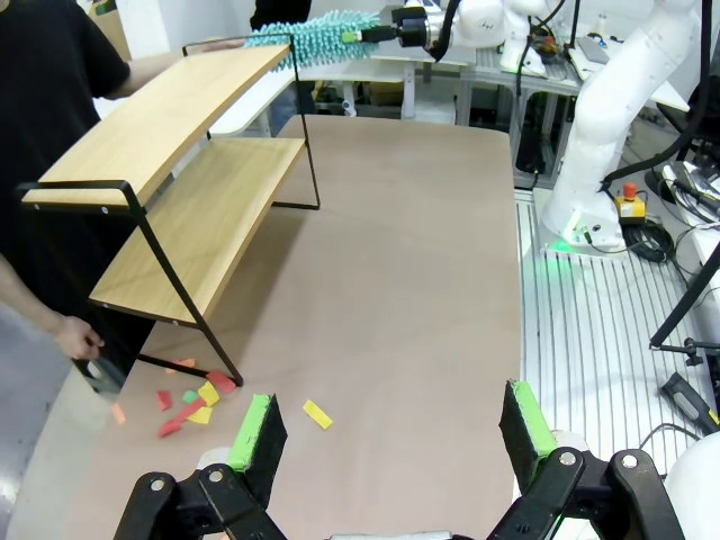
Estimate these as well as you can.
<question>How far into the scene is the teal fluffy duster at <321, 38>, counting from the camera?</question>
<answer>28.4 inches</answer>
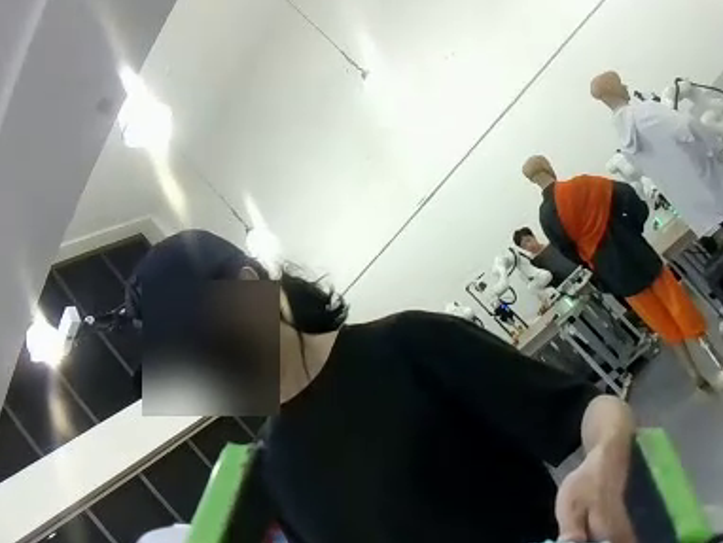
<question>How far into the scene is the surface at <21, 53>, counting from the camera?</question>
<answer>66.6 inches</answer>
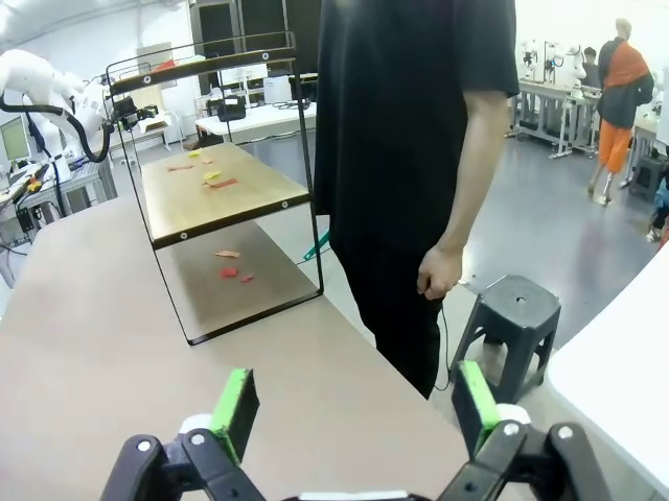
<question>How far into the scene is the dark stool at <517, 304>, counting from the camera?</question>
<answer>43.9 inches</answer>
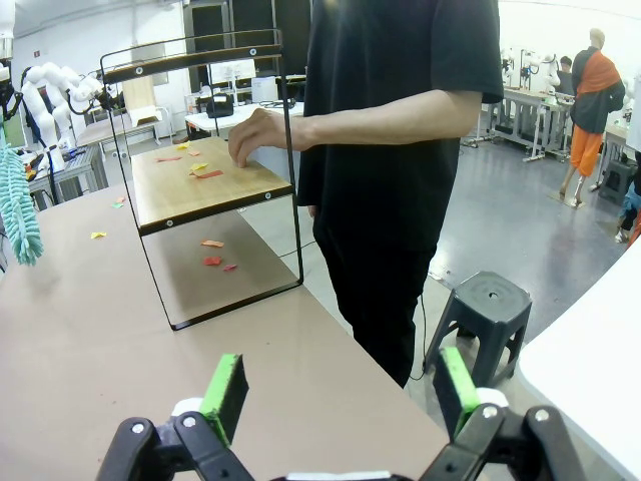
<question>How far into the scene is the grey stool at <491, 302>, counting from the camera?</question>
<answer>43.6 inches</answer>
